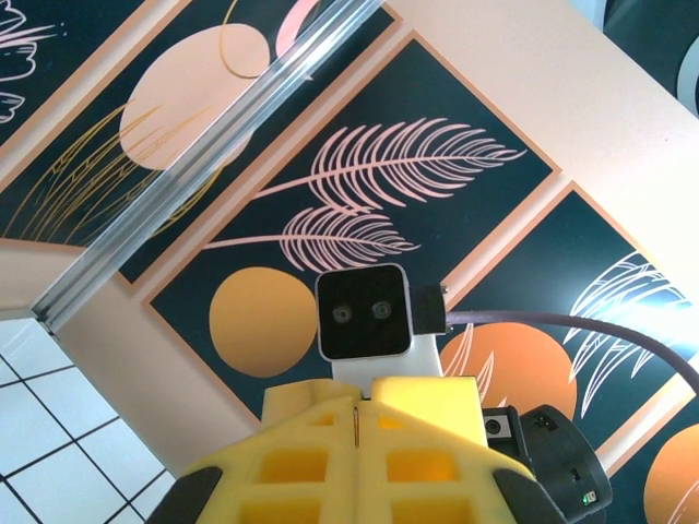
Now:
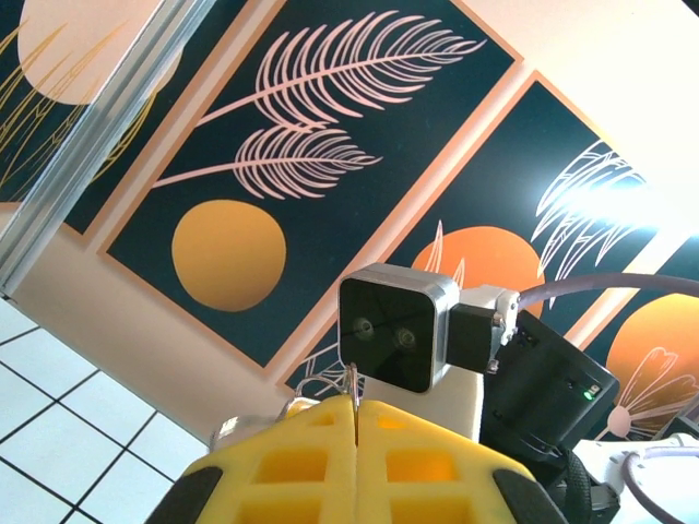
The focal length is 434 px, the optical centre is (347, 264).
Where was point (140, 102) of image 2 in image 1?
[207, 173]
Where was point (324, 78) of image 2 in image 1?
[374, 169]
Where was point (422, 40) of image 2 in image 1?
[466, 145]
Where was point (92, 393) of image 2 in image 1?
[108, 439]
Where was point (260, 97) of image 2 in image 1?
[314, 180]
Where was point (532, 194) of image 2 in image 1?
[566, 297]
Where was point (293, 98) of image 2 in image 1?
[343, 184]
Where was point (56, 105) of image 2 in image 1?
[137, 168]
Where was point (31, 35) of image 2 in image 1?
[134, 110]
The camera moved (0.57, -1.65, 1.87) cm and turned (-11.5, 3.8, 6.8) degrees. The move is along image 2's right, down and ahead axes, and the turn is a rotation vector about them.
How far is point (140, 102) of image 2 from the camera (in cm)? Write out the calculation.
Match in image 1: (207, 173)
Lens distortion: small
Corrected for the turn = (207, 173) rotated by (11.5, -3.8, -6.8) degrees = (148, 94)
Shift in x = 148 - 140 = 8 px, too small to triangulate
Depth by eye: about 62.3 cm
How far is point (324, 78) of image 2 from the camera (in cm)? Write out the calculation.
Match in image 1: (374, 169)
Lens distortion: small
Corrected for the turn = (374, 169) rotated by (11.5, -3.8, -6.8) degrees = (328, 71)
Shift in y = 71 - 78 = -7 px, too small to triangulate
Depth by eye: about 62.9 cm
